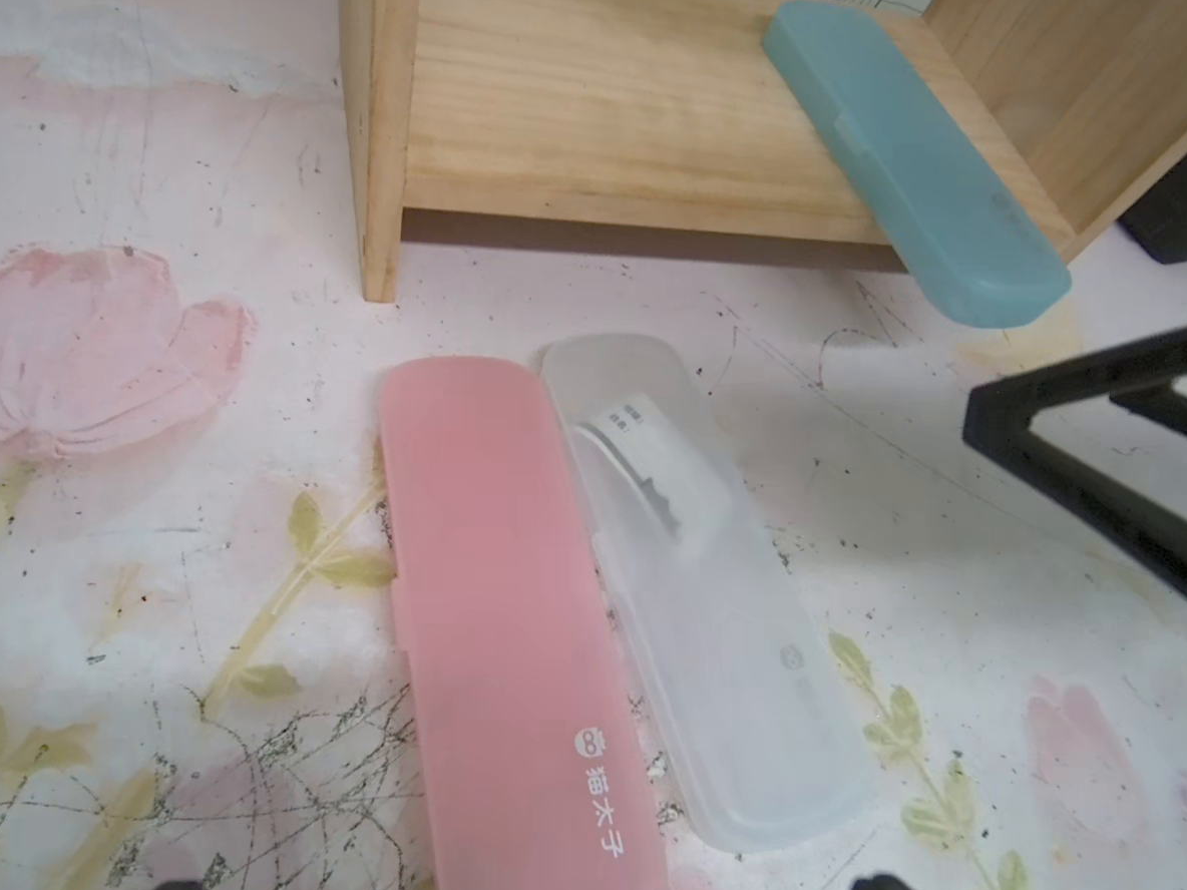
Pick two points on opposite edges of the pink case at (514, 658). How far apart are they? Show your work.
True size ≈ 7.5 cm
Edge pixels: (410, 675), (614, 642)
Size in the image = √((614 − 410)² + (675 − 642)²) = 207 px
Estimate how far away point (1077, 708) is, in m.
0.307
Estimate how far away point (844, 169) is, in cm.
34.5
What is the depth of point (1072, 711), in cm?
30.5
